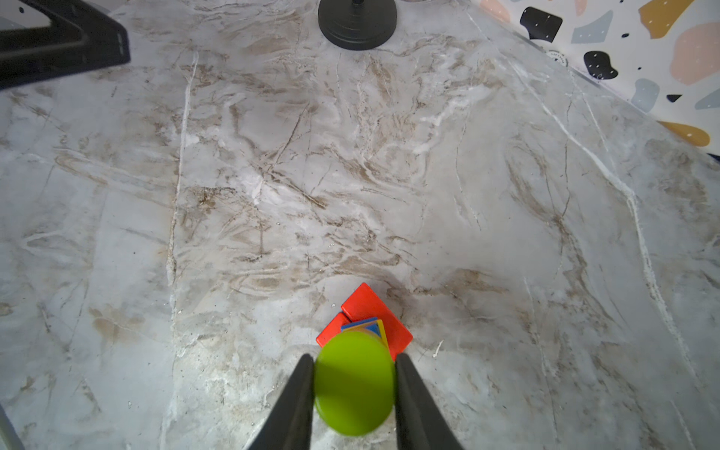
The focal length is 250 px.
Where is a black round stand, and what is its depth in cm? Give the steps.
Pixel: (358, 24)
Edge pixels: (319, 25), (396, 25)
Apparent span = 396 - 319 = 77 px
Actual span ≈ 10.8 cm
Distance from the camera = focal length * actual span / apparent span = 250 * 10.8 / 77 = 35.1 cm
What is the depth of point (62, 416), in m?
0.23
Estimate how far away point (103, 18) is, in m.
0.11
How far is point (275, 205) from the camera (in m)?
0.29
